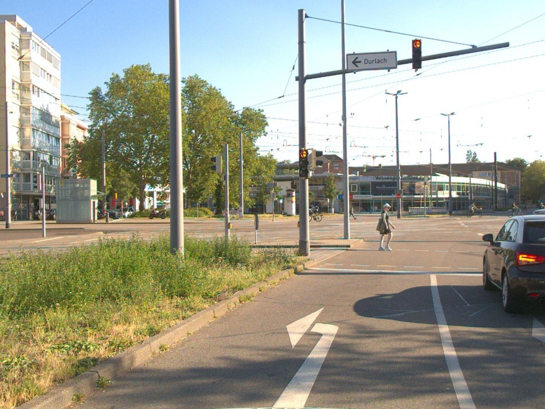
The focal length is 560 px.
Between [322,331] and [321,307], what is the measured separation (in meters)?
1.60

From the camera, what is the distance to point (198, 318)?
270 inches

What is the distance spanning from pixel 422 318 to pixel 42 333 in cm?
493

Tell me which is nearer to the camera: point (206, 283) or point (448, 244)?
point (206, 283)

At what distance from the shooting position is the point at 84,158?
7111 centimetres

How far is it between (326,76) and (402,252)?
6.26 metres

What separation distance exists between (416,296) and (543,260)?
224cm

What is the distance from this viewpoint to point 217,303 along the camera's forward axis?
26.6 ft

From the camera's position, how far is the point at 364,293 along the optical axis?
9.77 metres

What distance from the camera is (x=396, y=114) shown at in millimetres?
64358

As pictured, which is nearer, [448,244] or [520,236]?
[520,236]

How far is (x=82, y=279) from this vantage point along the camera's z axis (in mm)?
7724

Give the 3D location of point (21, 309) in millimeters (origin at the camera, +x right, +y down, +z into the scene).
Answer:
(-3295, 1318, 7248)

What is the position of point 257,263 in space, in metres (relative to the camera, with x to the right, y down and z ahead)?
(-0.37, 1.36, 13.48)

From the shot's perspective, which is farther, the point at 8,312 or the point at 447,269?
the point at 447,269

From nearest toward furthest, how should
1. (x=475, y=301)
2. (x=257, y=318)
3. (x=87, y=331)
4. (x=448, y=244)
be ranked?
(x=87, y=331)
(x=257, y=318)
(x=475, y=301)
(x=448, y=244)

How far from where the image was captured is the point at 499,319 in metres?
7.84

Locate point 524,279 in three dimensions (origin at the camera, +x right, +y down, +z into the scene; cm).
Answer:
(358, 101, 803)

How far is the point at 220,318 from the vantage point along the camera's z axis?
24.6 feet

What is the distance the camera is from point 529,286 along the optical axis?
313 inches

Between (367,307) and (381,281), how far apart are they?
3038 mm

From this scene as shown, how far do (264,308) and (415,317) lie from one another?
2161 mm

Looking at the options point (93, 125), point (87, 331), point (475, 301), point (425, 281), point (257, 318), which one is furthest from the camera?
point (93, 125)
